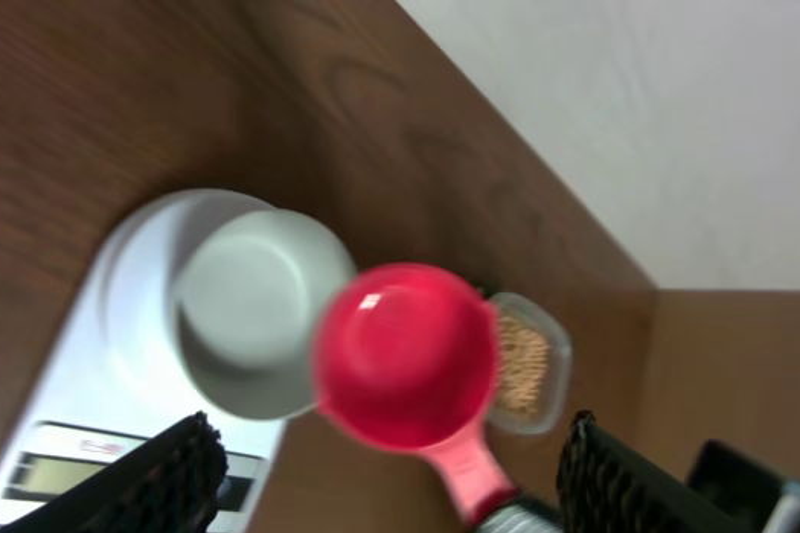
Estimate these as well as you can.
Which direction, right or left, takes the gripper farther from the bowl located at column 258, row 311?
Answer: Right.
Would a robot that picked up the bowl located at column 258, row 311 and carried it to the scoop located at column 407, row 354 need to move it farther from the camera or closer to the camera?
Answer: Closer.
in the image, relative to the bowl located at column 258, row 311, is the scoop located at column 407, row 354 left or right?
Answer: Right.
